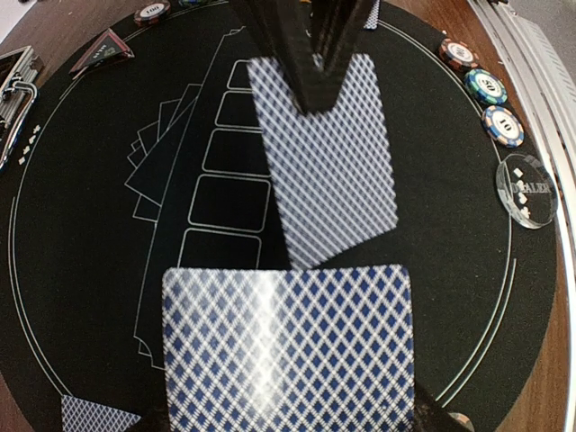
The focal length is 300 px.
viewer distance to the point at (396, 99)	20.7 cm
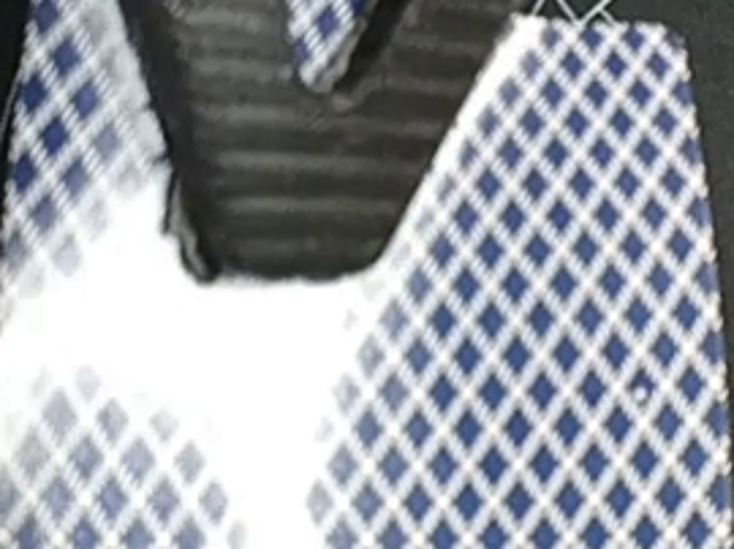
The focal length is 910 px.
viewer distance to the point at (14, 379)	6.6 cm
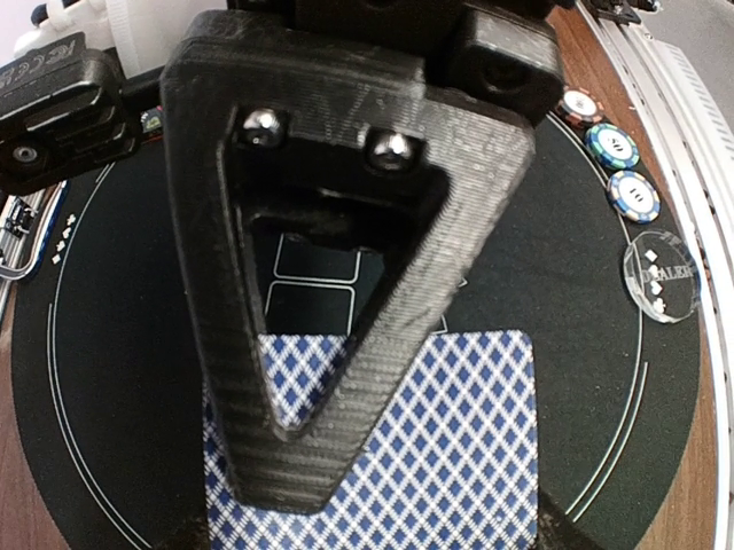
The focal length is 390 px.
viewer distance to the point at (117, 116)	7.7 cm
